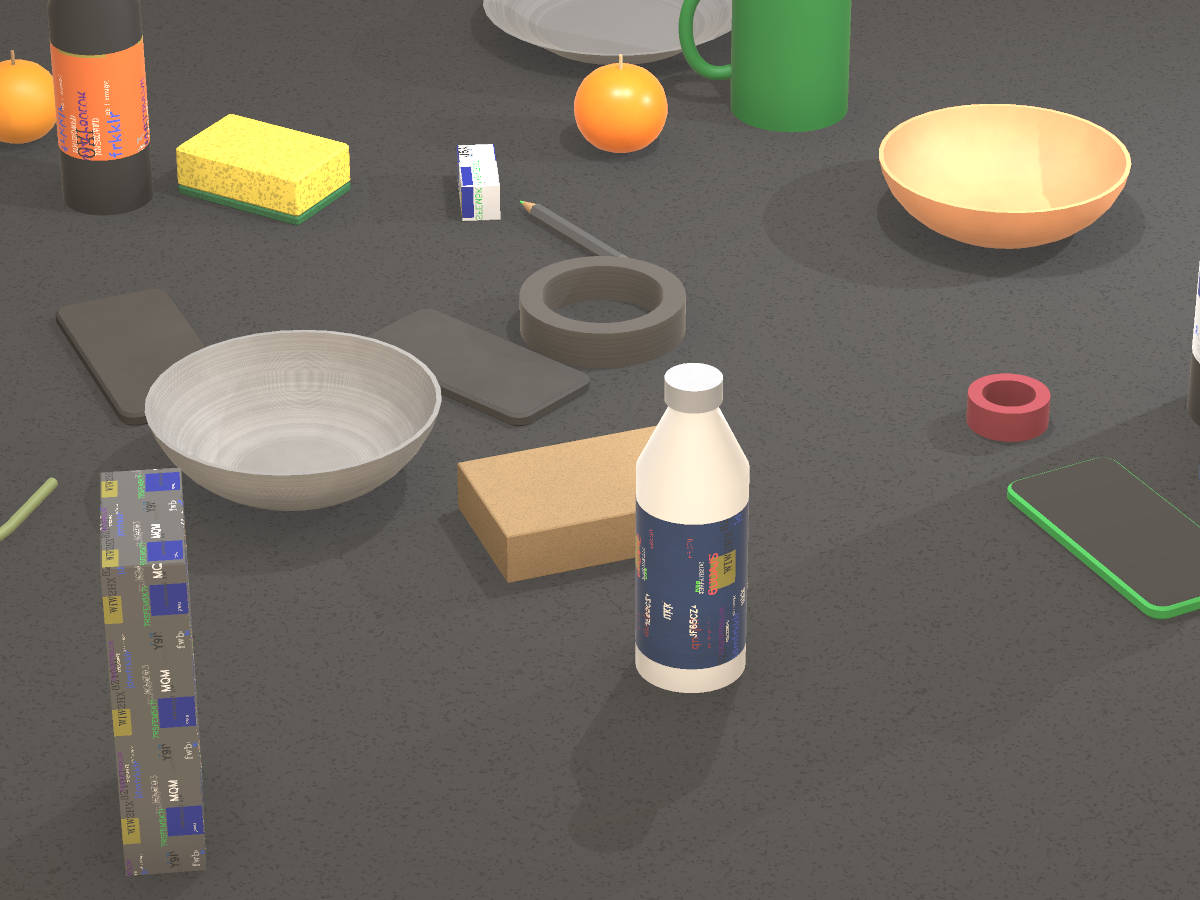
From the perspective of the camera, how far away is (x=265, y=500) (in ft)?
6.795

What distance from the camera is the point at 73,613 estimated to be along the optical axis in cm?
201.9

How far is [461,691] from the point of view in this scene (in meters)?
1.953

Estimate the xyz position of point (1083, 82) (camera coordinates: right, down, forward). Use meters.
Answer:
(0.342, -0.260, 2.617)

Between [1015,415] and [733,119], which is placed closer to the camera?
[1015,415]

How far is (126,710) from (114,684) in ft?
0.052

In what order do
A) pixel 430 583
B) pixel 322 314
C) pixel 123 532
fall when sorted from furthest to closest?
pixel 322 314, pixel 430 583, pixel 123 532

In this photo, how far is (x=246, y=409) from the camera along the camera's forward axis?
7.160 feet

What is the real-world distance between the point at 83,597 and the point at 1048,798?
1.789 ft

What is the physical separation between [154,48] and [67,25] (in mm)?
298

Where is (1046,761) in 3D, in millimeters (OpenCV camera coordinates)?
(229, 160, 1896)

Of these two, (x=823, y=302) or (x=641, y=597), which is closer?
(x=641, y=597)

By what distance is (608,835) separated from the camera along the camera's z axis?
184.1 cm

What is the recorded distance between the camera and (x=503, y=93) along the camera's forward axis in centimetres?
260.3

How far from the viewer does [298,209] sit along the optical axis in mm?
2419

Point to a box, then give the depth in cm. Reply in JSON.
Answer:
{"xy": [555, 504], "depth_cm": 205.8}

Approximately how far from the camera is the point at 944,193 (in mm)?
2450

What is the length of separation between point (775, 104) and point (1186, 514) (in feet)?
1.817
